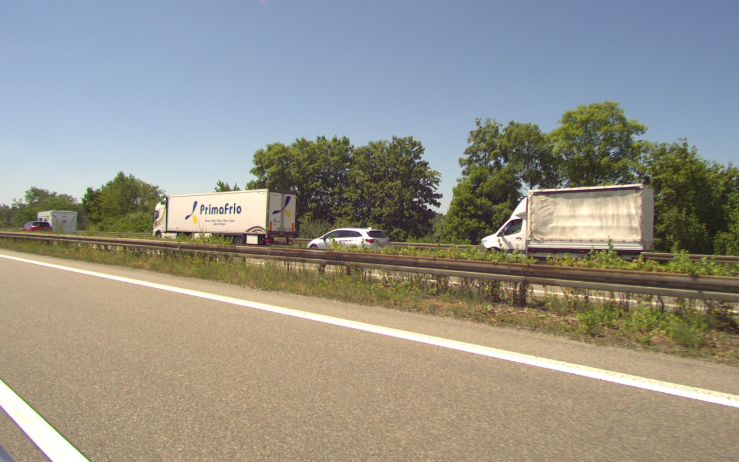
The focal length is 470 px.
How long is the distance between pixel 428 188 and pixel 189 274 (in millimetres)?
28748

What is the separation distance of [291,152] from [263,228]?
18.8 m

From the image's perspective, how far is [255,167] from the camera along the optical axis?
49286mm

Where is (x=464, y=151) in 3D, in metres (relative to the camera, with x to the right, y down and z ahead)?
(7.53, -6.12, 36.89)

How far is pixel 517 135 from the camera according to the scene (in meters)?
31.7

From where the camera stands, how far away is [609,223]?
18.5m

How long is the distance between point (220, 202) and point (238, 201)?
2.24m

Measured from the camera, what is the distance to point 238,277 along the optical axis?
11593 millimetres

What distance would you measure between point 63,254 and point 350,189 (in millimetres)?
25166

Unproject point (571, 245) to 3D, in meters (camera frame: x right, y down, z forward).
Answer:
(8.30, 0.56, 19.50)

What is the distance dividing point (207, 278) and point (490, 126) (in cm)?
2835

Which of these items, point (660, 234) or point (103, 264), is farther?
point (660, 234)

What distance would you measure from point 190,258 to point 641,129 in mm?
28095

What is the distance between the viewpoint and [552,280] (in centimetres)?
727

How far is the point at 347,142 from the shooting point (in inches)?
1803

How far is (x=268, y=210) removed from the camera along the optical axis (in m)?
30.6

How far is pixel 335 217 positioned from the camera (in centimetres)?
4406

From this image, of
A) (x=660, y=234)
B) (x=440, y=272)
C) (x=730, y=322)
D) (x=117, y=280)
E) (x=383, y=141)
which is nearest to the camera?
(x=730, y=322)

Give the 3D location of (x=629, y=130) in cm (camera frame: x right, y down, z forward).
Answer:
(1622, -612, 2944)

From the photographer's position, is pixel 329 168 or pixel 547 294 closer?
pixel 547 294

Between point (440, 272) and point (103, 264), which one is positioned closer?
point (440, 272)

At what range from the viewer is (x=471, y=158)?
3746 cm

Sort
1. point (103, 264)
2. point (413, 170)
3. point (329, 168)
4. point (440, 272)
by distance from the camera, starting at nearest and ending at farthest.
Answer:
point (440, 272)
point (103, 264)
point (413, 170)
point (329, 168)
